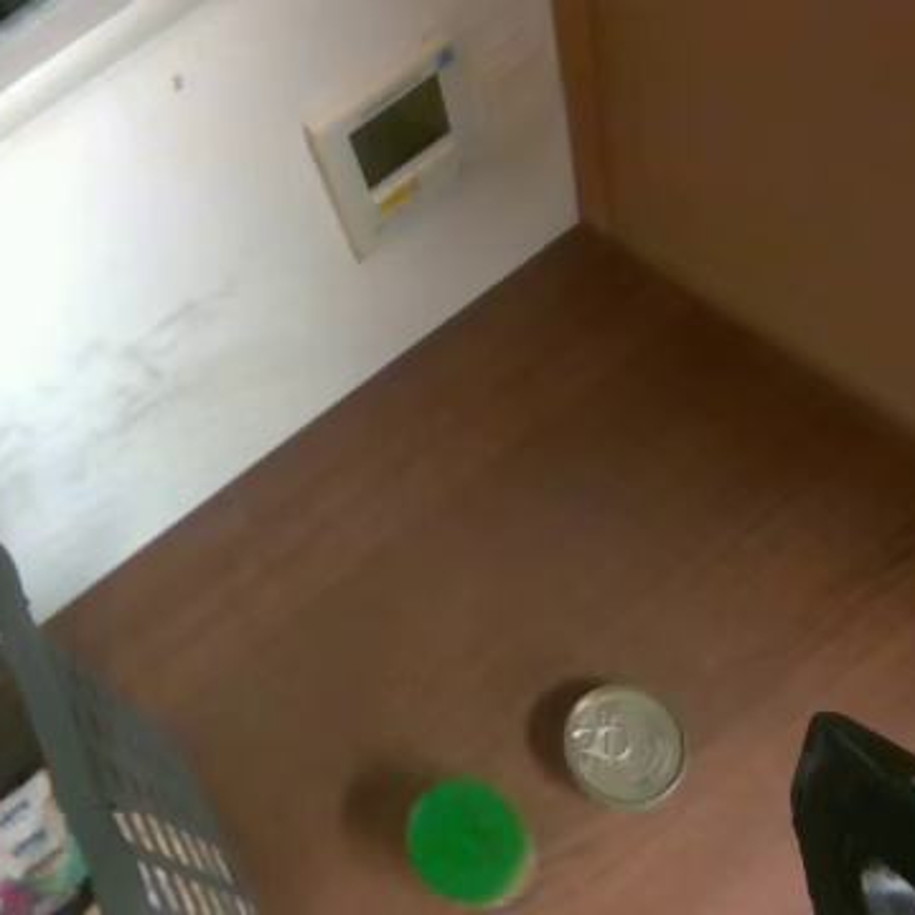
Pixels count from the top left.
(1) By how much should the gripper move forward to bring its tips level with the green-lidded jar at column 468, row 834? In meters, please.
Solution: about 0.268m
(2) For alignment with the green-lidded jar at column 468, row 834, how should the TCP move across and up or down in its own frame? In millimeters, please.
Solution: right by 53mm / down by 324mm
